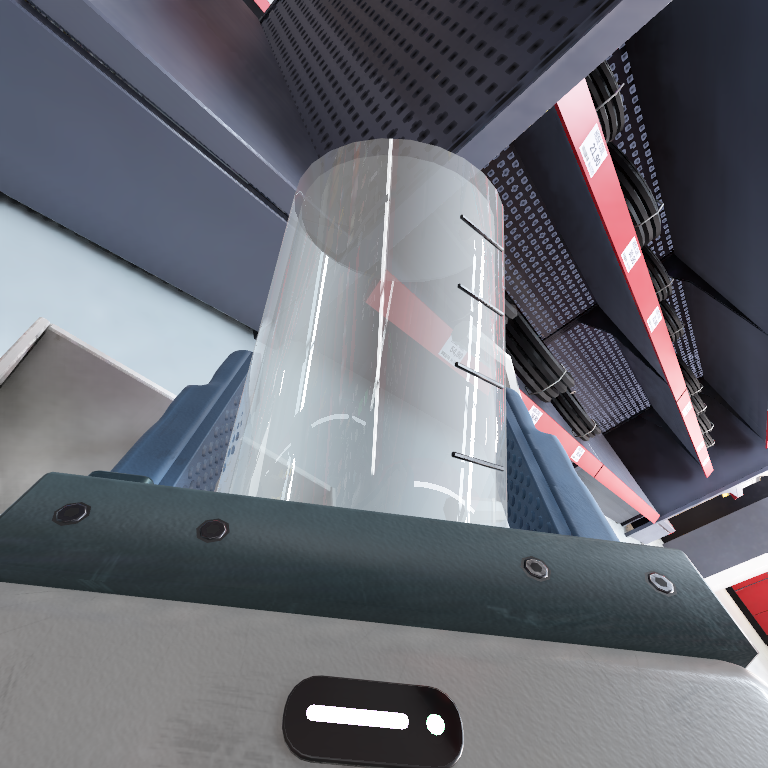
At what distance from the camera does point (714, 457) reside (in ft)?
6.302

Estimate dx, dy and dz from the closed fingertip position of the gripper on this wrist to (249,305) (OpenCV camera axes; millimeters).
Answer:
(-145, -90, 331)

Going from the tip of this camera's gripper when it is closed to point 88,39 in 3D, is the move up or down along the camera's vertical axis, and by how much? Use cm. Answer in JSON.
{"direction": "up", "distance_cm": 23.4}

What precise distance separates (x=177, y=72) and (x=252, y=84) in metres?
0.229

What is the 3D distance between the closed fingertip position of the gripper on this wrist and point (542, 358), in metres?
0.715

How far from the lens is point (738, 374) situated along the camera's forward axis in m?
1.524

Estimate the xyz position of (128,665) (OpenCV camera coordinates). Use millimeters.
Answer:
(-28, 31, 49)

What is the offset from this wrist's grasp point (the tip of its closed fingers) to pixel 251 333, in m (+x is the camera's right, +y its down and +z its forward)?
(-0.156, -0.064, 0.375)

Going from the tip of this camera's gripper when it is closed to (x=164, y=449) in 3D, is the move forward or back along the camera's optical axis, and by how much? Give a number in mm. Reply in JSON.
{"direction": "back", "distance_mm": 63}

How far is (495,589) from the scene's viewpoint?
0.066 metres

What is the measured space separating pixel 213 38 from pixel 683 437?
1.970m

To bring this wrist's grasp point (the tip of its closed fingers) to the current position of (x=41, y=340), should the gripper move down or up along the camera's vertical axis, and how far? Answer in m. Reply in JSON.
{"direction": "up", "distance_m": 0.020}

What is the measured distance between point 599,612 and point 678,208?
4.244 ft

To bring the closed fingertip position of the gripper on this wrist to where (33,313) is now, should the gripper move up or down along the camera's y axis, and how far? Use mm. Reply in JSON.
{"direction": "up", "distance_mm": 54}

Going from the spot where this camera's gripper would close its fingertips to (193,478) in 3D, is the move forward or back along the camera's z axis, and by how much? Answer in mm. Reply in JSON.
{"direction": "back", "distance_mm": 60}

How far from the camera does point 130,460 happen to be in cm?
9.7

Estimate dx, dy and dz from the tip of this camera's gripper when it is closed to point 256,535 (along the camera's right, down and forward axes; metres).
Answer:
(-0.016, 0.020, -0.096)

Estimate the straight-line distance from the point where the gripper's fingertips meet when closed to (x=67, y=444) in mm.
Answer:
154

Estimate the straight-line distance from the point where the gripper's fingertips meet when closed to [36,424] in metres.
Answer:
0.157

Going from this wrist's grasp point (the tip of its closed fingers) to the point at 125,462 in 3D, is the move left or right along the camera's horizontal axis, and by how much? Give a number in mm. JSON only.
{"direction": "left", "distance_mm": 52}
